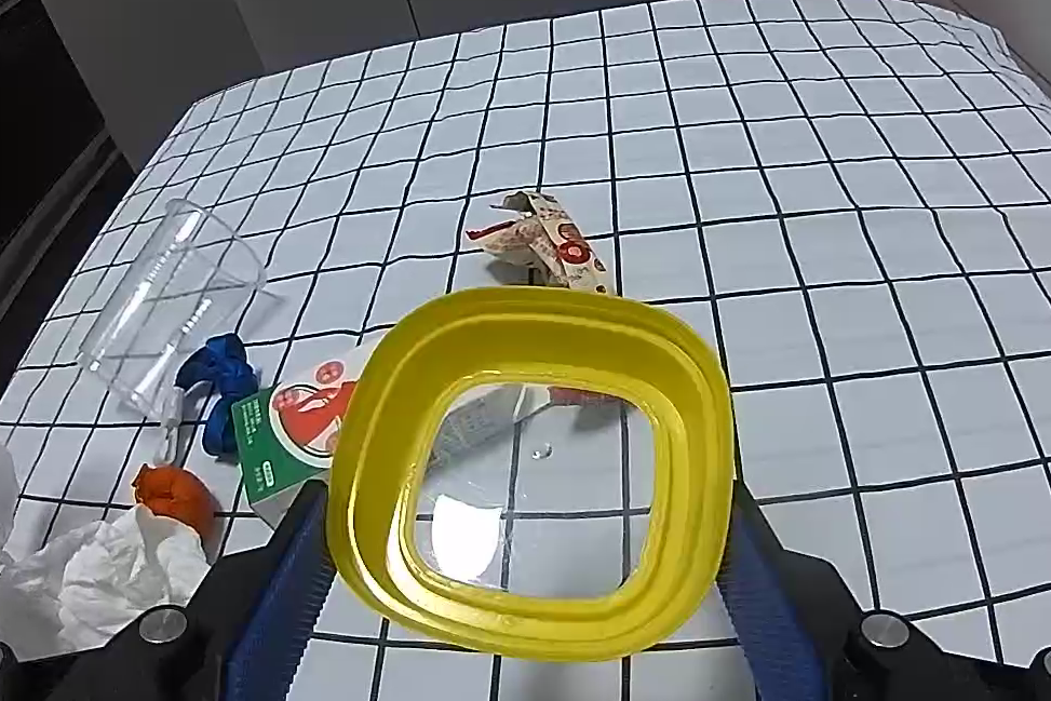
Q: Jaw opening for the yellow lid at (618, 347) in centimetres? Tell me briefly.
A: 7.1 cm wide.
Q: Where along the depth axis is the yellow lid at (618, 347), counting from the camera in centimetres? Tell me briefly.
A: Roughly 13.3 cm from the viewpoint.
